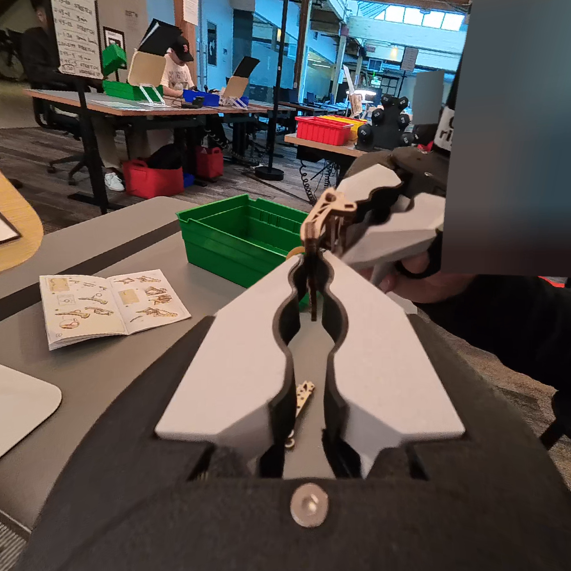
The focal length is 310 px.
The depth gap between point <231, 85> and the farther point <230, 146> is 1.34 m.
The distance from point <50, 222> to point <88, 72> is 1.15 m.
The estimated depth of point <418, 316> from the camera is 0.09 m.
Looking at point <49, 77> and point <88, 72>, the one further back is point <49, 77>.
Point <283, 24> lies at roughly 3.22 m from the camera.
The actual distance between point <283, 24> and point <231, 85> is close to 0.79 m.
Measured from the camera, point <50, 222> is 2.26 m away.
